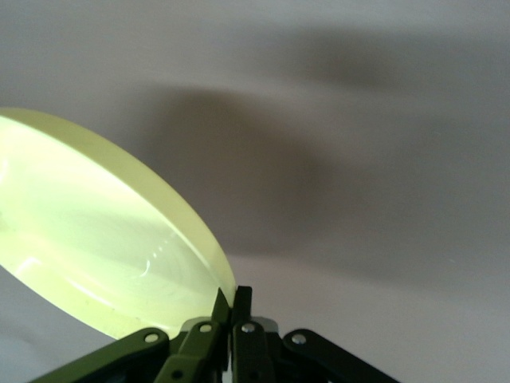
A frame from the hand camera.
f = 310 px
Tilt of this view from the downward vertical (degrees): 31
